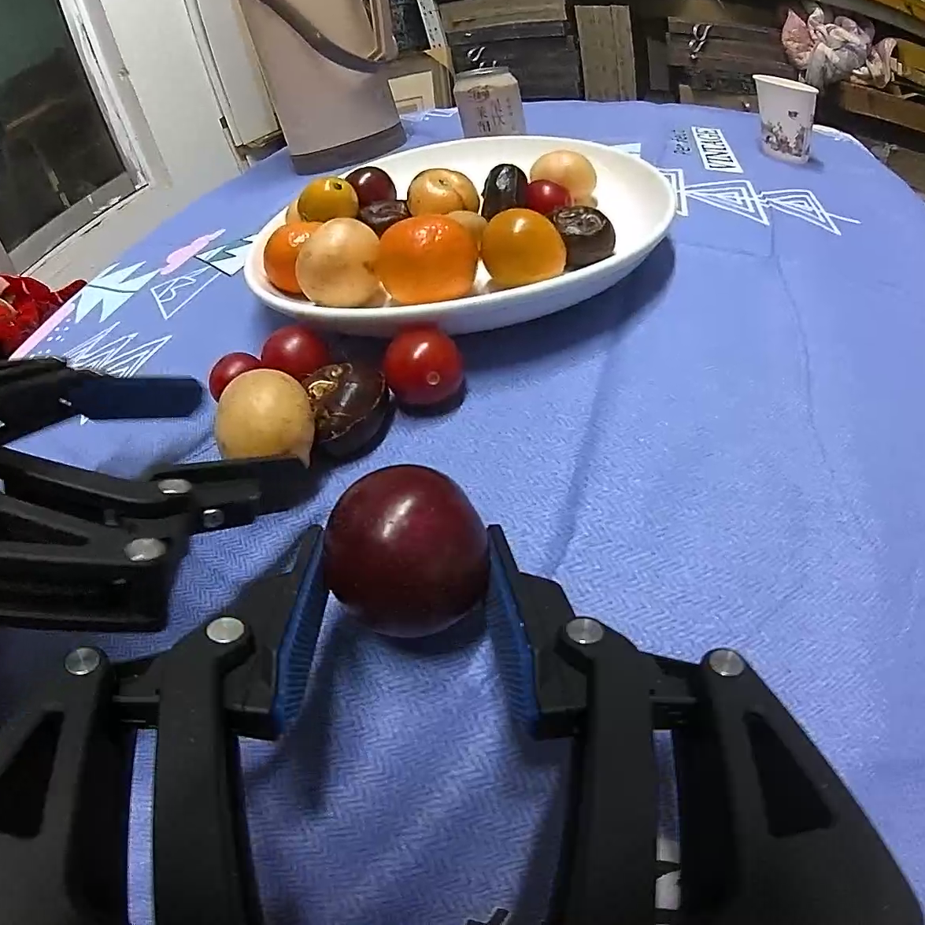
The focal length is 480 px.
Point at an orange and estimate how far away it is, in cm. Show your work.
Location: (430, 258)
Endpoints: (376, 264), (478, 253)
Size in pixels = √((478 − 376)² + (264 − 253)²) = 103 px
Physical size ≈ 4.6 cm
Distance = focal length × physical size / size in pixels = 480 × 4.6 / 103 = 21.4 cm
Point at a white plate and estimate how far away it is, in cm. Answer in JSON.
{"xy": [639, 201], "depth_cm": 23.7}
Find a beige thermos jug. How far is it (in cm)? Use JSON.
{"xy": [324, 56], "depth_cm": 42.8}
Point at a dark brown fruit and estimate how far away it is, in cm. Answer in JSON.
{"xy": [587, 230], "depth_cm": 20.8}
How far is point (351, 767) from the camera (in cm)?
9.9
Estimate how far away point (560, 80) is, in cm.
110.1
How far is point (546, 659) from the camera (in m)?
0.070
